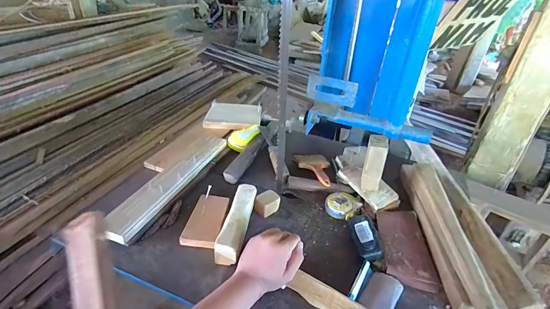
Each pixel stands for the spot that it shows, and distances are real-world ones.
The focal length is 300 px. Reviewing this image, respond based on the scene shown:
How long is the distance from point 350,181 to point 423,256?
0.739 feet

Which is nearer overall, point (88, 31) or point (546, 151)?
point (546, 151)

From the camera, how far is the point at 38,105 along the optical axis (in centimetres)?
135.6

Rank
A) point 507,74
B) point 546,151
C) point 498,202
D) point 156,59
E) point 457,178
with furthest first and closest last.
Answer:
point 156,59 → point 498,202 → point 546,151 → point 507,74 → point 457,178

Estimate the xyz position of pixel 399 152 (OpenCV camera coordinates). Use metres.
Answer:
(0.404, -0.007, 0.986)

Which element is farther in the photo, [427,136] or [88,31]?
[88,31]

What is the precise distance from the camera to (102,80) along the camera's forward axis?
1.57 m

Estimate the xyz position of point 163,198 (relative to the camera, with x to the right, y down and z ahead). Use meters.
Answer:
(-0.240, 0.095, 0.653)

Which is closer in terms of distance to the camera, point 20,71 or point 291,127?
point 291,127

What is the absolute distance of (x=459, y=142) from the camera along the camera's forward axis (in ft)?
7.87

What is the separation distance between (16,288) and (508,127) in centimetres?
192.3

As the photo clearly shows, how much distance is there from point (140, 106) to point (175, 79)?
32.1 centimetres

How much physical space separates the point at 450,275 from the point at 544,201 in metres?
1.17

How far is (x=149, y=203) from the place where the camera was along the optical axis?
2.068 ft

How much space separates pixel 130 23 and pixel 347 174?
169.2cm

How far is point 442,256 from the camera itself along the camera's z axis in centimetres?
57.3

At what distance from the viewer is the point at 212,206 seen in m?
0.66

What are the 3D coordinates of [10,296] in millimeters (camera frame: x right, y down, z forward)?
(-944, 507, 1082)

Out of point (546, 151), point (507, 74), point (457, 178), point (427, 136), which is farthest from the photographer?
point (546, 151)

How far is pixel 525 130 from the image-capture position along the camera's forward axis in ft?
3.71

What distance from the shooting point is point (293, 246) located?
1.704 feet

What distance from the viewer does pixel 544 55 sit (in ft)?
3.35

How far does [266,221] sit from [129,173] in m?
1.19
